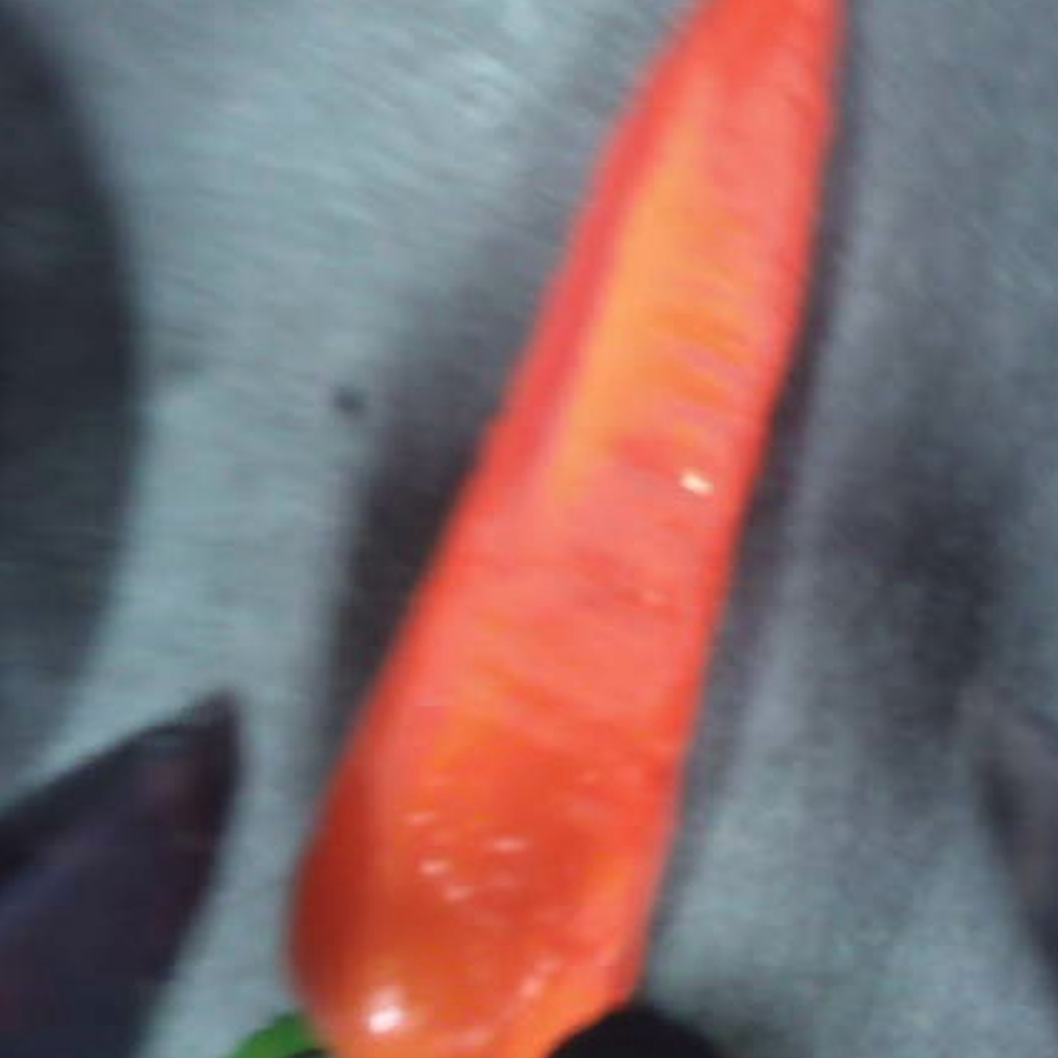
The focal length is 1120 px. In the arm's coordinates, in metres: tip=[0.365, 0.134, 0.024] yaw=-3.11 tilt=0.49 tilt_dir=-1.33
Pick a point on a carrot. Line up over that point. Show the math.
Carrot: pixel (595, 580)
Spot straight below the gripper: (612, 720)
Error right in the image: about 0.000 m
Error up in the image: about 0.016 m
Image right, in the arm's axes = (cos(yaw), sin(yaw)) = (cos(-3.11), sin(-3.11)) = (-1.000, -0.032)
Image up, in the arm's axes = (-sin(yaw), cos(yaw)) = (0.032, -1.000)
Move = error right * image right + error up * image up = 0.000 * (-1.000, -0.032) + 0.016 * (0.032, -1.000) = (0.001, -0.016) m
New position = tip + move = (0.365, 0.134) + (0.001, -0.016) = (0.366, 0.118) m
Distance to move = sqrt(0.001^2 + (-0.016)^2) = 0.016 m
Lined up before the move (within 0.02 m)? 0.016 < 0.02, so yes
